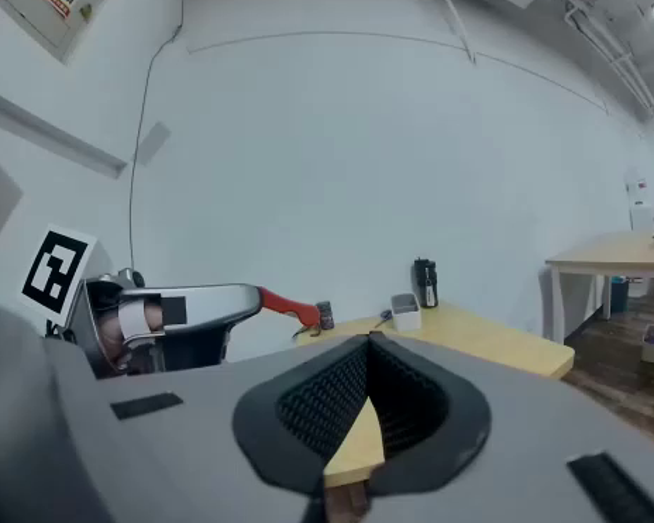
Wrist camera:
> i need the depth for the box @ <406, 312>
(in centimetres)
68.4
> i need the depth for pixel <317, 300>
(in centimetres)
82.5
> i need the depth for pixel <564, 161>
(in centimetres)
83.5
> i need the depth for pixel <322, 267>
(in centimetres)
81.8
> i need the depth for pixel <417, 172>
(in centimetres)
80.6
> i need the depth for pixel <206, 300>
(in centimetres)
14.9
